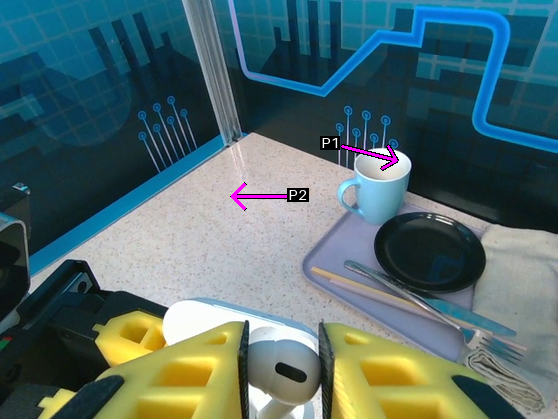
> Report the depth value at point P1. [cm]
I'd estimate 52.7 cm.
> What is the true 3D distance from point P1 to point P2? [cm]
The distance is about 31.2 cm.
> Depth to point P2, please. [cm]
66.9 cm from the camera.
